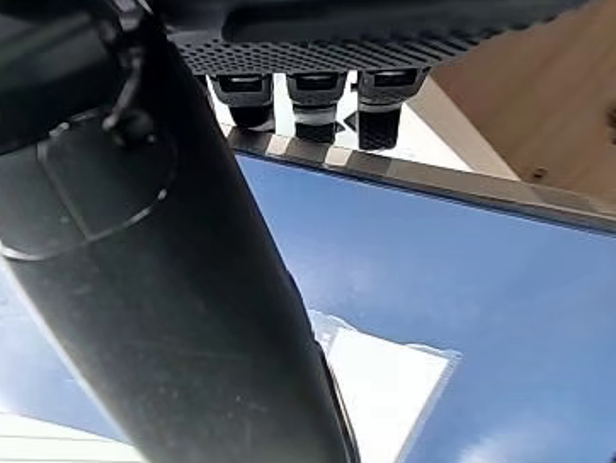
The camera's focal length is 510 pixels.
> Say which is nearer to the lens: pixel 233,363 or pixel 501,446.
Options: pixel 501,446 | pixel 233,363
pixel 233,363
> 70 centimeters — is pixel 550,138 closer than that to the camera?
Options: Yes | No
Yes
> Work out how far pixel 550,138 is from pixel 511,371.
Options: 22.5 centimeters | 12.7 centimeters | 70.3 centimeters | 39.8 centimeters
39.8 centimeters
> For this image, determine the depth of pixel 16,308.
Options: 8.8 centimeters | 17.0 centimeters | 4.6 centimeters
17.0 centimeters
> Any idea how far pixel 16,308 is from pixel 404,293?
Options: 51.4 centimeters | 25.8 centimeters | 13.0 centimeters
13.0 centimeters
